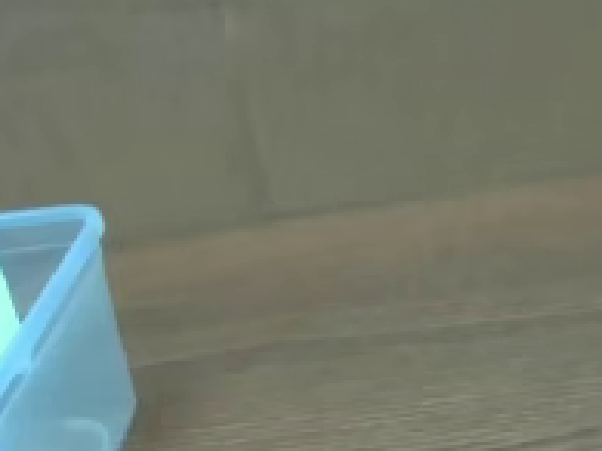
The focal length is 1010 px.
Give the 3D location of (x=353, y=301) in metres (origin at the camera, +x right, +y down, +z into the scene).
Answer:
(0.029, 0.040, 0.532)

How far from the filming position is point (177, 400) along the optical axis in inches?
18.91

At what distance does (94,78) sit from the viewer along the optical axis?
0.625 m

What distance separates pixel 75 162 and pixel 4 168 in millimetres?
46

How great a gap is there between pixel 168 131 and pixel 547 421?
326mm

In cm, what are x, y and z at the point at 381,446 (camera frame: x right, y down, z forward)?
(3.4, 9.2, 41.3)

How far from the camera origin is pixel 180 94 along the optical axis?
62.3cm

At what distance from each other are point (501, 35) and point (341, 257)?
0.528 ft

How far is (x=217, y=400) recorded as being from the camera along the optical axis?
1.551 feet

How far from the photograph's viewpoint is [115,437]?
0.446m

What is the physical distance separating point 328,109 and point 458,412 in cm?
25.0

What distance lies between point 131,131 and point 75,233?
0.203m

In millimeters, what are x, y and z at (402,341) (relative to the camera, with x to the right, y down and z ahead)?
(51, 57, 486)

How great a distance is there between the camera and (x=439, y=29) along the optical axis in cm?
58.7

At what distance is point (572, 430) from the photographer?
39.5 cm

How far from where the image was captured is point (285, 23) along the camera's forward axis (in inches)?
23.47

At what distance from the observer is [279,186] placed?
25.35 inches
